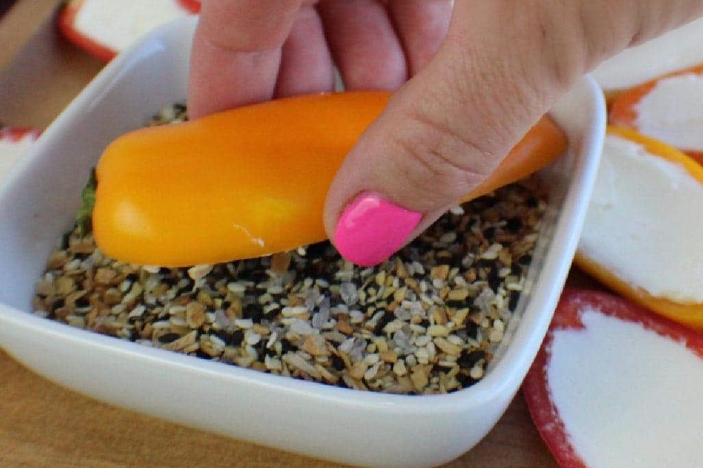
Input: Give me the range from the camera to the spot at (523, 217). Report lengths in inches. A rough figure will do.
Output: ~10in
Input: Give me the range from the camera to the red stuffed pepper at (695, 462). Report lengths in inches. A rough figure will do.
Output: ~9in
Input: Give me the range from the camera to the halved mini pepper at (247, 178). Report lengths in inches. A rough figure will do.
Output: ~9in
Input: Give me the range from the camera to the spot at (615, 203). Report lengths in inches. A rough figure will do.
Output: ~11in
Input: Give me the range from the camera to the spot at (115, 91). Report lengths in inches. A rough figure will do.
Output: ~11in
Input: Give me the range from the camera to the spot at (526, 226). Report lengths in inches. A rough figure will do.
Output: ~10in
